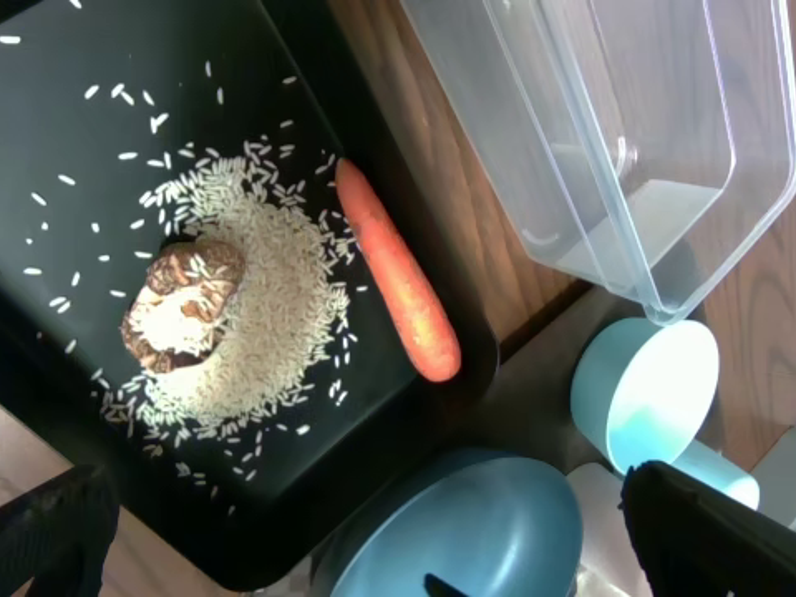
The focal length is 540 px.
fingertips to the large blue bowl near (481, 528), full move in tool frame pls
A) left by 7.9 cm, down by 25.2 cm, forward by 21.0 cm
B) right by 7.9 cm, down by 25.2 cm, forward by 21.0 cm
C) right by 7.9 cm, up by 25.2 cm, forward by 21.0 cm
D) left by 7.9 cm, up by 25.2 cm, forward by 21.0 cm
B
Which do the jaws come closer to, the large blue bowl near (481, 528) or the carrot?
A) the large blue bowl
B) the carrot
B
